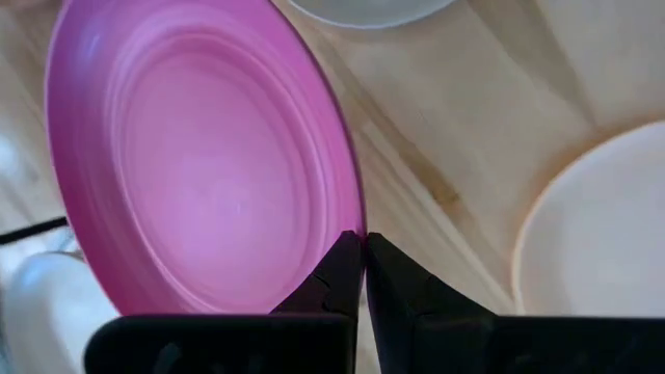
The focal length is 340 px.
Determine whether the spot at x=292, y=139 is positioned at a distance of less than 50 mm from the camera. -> no
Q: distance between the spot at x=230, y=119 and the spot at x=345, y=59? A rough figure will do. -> roughly 131 mm
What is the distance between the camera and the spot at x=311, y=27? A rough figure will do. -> roughly 247 mm
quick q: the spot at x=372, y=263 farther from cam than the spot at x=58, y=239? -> no
